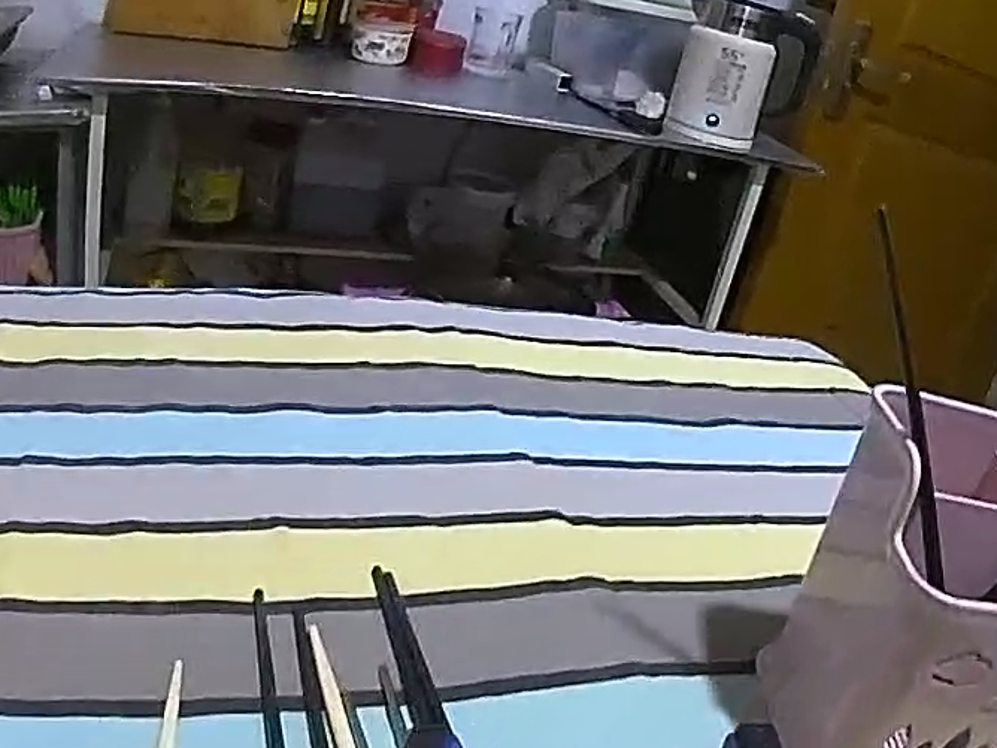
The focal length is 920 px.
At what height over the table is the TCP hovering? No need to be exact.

about 16 centimeters

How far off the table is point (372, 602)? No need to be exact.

about 0 centimeters

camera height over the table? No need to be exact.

about 26 centimeters

